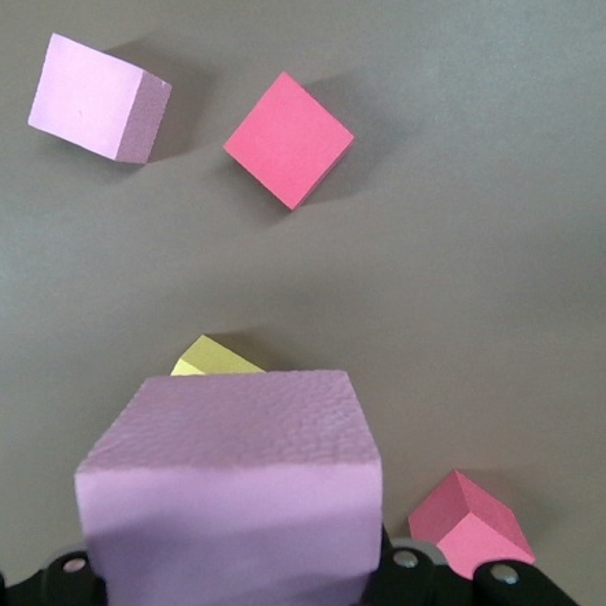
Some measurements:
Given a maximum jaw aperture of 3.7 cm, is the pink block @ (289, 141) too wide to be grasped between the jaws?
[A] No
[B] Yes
[B] Yes
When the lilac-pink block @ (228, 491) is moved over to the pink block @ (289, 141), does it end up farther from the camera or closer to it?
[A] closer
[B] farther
[B] farther
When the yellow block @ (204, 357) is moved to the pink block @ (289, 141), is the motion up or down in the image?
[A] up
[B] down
[A] up
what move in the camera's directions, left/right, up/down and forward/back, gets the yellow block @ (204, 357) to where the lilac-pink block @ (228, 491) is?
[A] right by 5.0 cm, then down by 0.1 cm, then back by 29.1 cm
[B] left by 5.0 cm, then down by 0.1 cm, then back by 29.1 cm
[A] right by 5.0 cm, then down by 0.1 cm, then back by 29.1 cm
